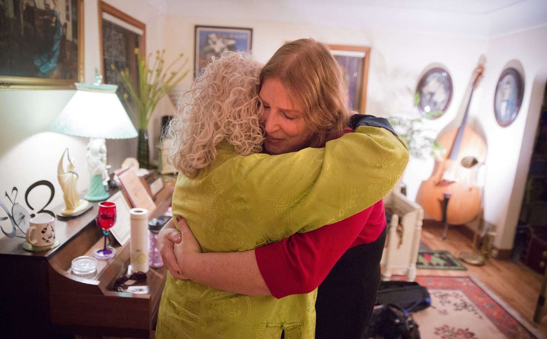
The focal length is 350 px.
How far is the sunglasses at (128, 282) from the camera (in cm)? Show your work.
Edges: (113, 287), (146, 274)
True span ≈ 14.9 cm
Span in the image = √((146 - 113)² + (287 - 274)²) = 35 px
Depth = focal length × true span / span in the image = 350 × 14.9 / 35 = 149.0 cm
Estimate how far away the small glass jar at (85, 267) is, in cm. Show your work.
Edges: (71, 265), (97, 265)
True span ≈ 10.6 cm
Span in the image = 97 - 71 = 26 px
Depth = focal length × true span / span in the image = 350 × 10.6 / 26 = 142.7 cm
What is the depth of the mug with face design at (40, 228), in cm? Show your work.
Edges: (41, 213), (41, 247)
True span ≈ 12.5 cm
Span in the image = 247 - 213 = 34 px
Depth = focal length × true span / span in the image = 350 × 12.5 / 34 = 128.7 cm
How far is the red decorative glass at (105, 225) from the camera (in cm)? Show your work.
Edges: (107, 201), (104, 259)
True span ≈ 24.5 cm
Span in the image = √((107 - 104)² + (259 - 201)²) = 58 px
Depth = focal length × true span / span in the image = 350 × 24.5 / 58 = 147.8 cm
